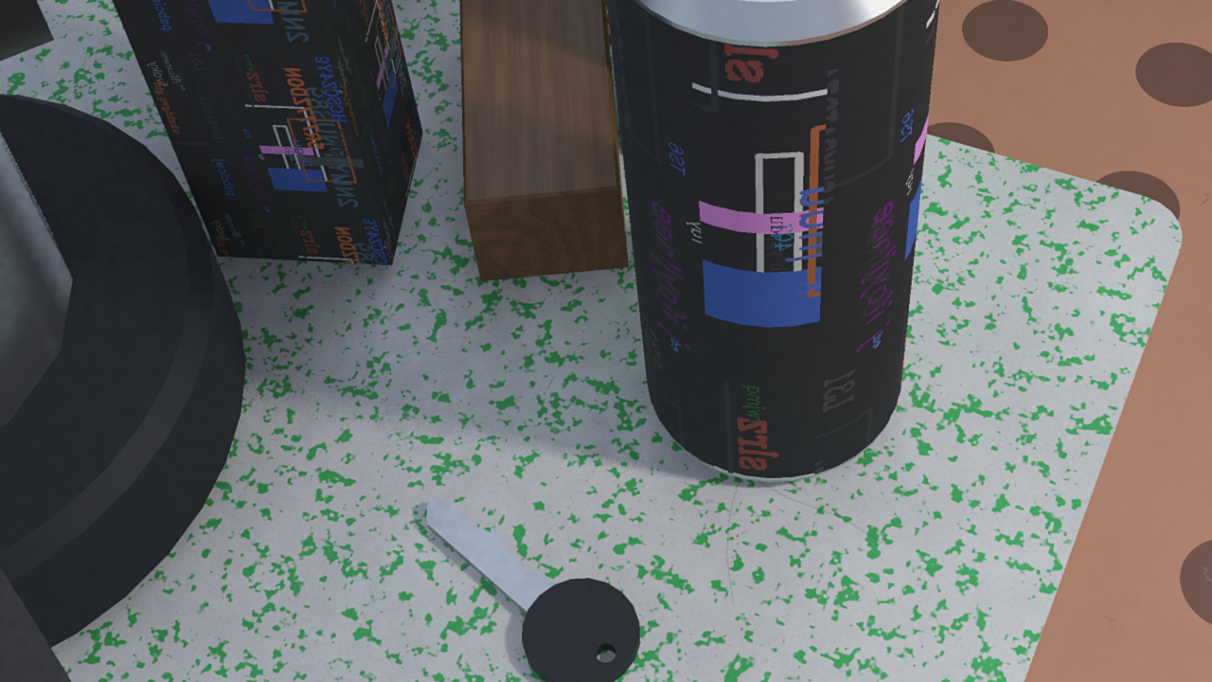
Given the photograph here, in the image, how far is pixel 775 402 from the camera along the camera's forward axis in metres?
0.345

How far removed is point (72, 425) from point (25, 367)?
1.5 centimetres

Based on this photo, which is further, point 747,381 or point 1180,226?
point 1180,226

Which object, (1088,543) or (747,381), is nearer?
(747,381)

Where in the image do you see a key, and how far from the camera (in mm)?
(549, 607), 359 mm

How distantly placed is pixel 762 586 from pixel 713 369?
48 millimetres

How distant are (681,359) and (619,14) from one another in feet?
0.276

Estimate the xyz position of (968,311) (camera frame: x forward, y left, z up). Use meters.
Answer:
(0.395, -0.078, 0.006)

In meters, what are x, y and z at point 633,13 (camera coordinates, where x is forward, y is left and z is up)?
(0.277, -0.004, 0.049)

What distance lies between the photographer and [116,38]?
462 millimetres

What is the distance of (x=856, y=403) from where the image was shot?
0.354 m

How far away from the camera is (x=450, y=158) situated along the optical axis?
1.412 ft

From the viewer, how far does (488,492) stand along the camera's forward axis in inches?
14.89

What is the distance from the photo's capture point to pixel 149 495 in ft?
1.169

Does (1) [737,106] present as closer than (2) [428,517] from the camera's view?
Yes

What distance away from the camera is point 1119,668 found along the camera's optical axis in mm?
349

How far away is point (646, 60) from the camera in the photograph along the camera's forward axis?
28.3cm

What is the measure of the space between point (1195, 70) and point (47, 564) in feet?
0.915
